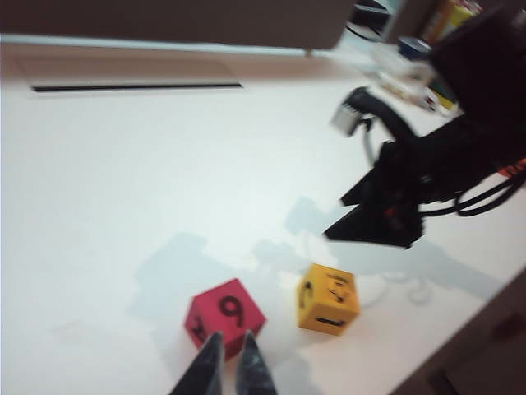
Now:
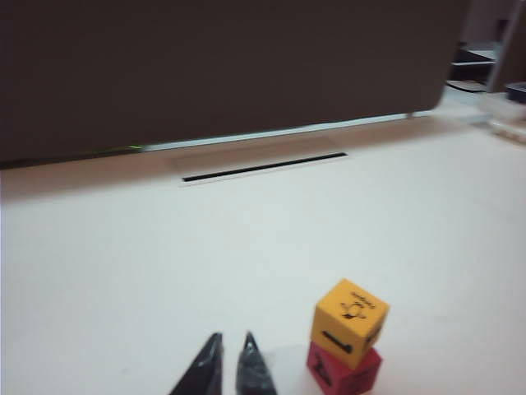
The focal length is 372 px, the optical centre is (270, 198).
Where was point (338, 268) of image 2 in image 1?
[222, 216]
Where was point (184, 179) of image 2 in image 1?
[34, 89]
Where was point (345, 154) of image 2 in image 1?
[240, 85]
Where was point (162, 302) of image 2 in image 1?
out of view
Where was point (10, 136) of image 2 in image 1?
out of view
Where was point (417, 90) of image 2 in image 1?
[319, 26]
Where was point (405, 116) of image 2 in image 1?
[304, 53]
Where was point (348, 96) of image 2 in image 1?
[249, 18]
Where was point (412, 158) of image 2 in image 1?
[307, 100]
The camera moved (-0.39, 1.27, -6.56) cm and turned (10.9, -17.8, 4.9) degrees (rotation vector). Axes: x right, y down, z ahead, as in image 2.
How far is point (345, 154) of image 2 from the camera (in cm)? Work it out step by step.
Same point in image 1: (240, 85)
Lens distortion: small
Corrected for the turn = (240, 85) rotated by (-10.9, 17.8, -4.9) degrees = (350, 156)
Disparity in x = 350 - 345 = 5 px, too small to triangulate
Depth ≈ 83.4 cm
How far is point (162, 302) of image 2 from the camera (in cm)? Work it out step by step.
Same point in image 1: out of view, so can't triangulate
Depth ≈ 45.3 cm
